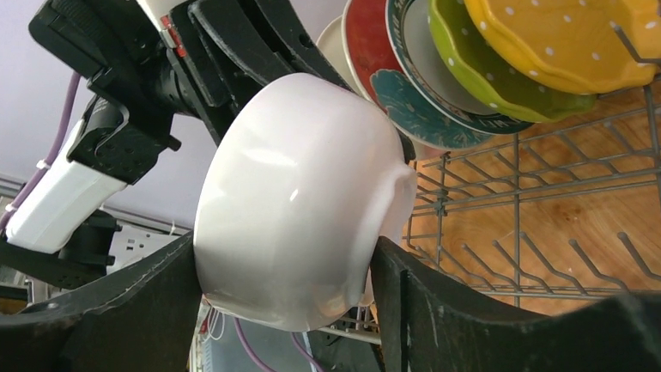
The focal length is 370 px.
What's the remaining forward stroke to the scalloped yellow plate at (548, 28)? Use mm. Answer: Roughly 212 millimetres ahead of the tips.
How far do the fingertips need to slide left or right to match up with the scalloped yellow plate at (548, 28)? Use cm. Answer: Roughly 20.4 centimetres to the right.
